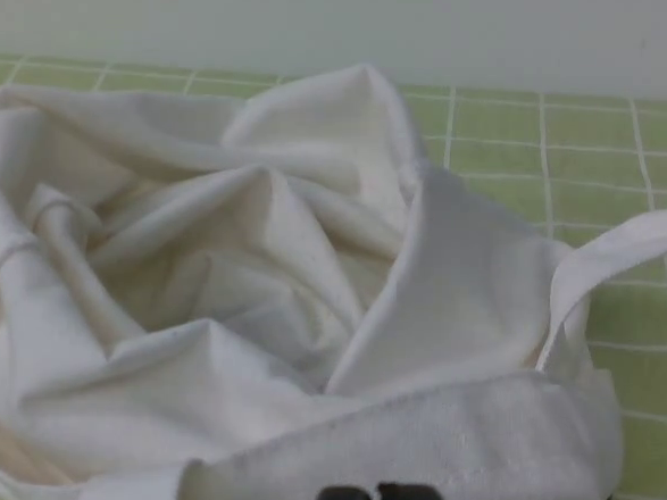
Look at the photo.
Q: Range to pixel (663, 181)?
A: Around 509 millimeters.
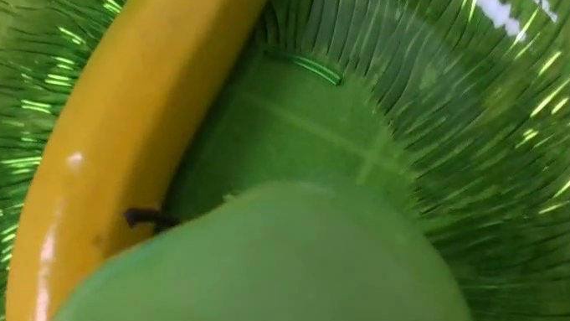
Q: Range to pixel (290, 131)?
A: Around 218 millimeters.
